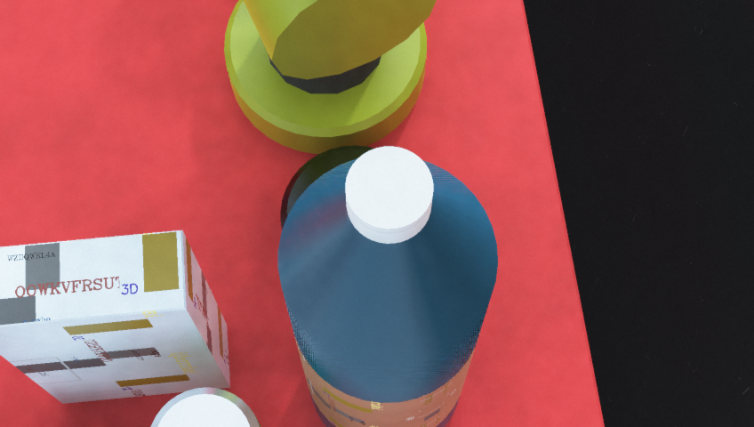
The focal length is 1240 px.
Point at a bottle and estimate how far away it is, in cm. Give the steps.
Pixel: (387, 288)
Edges: (281, 286), (493, 286)
Span in pixels = 493 - 281 = 212 px
True span ≈ 8.4 cm
Distance = focal length × true span / span in pixels = 1240 × 8.4 / 212 = 49.1 cm
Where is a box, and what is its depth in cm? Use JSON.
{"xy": [111, 318], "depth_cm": 55.0}
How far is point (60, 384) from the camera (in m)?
0.662
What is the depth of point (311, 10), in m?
0.597
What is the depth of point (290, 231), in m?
0.488
